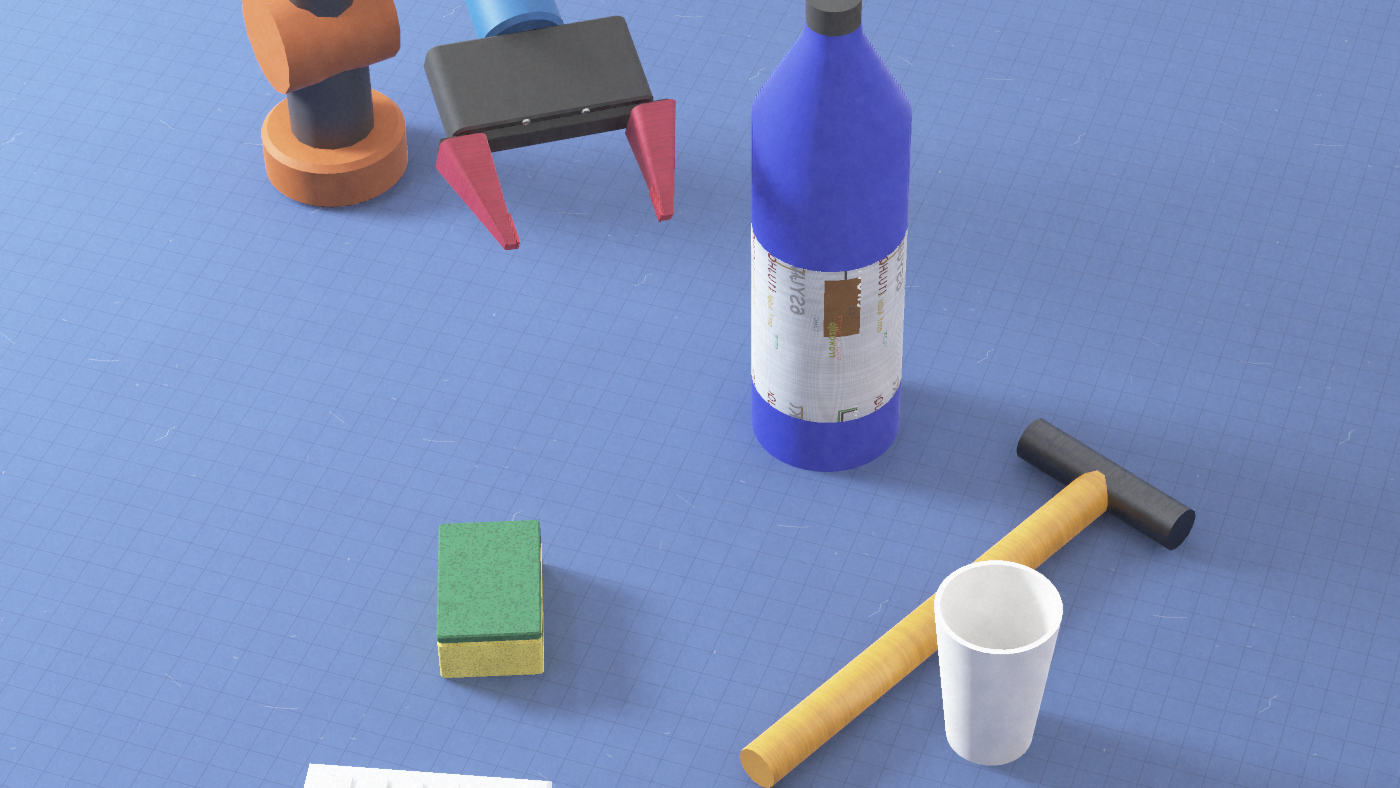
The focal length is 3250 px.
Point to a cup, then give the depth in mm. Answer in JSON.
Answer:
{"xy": [994, 656], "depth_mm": 1665}

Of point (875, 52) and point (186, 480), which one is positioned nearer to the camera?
point (875, 52)

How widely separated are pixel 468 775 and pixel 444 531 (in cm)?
16.2

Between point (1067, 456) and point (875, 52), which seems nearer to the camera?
point (875, 52)

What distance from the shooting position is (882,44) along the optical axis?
220.4 centimetres

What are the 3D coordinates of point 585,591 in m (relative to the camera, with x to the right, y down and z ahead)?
(-0.065, 0.112, 1.835)

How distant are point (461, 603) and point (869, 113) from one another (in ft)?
1.14

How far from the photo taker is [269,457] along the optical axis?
6.292 feet

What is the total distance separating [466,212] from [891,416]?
34.2 centimetres

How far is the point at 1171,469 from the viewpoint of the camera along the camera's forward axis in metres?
1.90

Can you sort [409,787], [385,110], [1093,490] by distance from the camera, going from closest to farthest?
1. [409,787]
2. [1093,490]
3. [385,110]

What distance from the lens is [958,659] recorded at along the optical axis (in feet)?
5.51

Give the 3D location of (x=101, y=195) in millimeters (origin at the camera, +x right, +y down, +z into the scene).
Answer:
(-386, -128, 2097)

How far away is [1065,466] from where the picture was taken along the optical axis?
187.5cm

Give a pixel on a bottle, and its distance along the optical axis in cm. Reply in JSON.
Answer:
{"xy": [828, 246], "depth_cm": 178.5}

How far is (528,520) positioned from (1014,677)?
12.11 inches

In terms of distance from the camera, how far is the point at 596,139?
6.998ft

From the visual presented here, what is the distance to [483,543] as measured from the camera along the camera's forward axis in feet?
5.95

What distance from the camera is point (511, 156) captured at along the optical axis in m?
2.12
